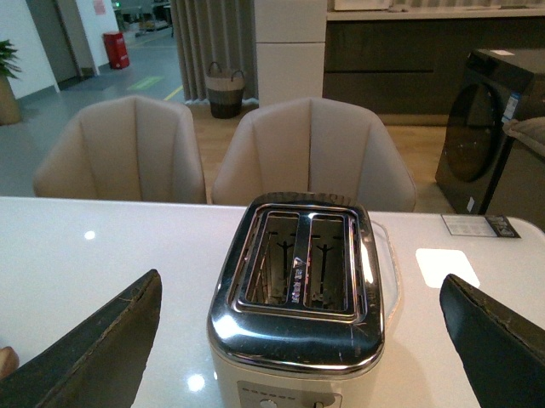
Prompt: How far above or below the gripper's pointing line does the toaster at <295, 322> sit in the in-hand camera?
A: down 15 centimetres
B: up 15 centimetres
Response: A: down 15 centimetres

